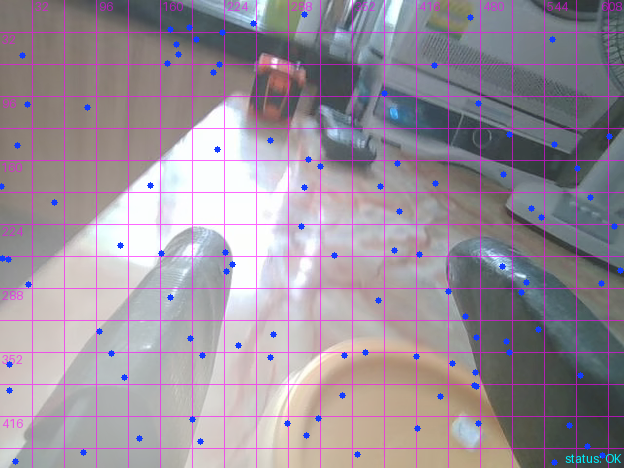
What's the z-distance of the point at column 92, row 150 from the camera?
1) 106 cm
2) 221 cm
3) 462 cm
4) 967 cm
1
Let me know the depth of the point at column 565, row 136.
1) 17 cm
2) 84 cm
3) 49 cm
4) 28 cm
2
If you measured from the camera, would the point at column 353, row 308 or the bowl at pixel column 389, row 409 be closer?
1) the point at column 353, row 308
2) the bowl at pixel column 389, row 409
2
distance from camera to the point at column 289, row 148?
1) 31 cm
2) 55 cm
2
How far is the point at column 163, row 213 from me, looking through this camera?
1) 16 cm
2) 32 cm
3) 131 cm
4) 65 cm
2
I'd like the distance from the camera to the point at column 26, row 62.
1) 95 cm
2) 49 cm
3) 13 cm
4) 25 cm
1
